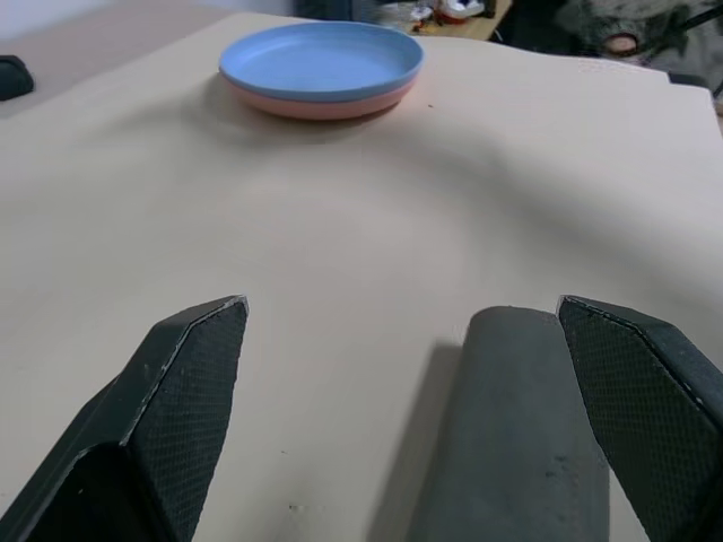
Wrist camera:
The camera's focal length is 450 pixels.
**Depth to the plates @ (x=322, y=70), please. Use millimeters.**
467

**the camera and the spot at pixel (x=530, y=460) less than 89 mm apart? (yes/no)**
no

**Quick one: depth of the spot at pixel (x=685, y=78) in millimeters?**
483

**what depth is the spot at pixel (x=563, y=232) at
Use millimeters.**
287

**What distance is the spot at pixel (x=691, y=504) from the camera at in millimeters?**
61

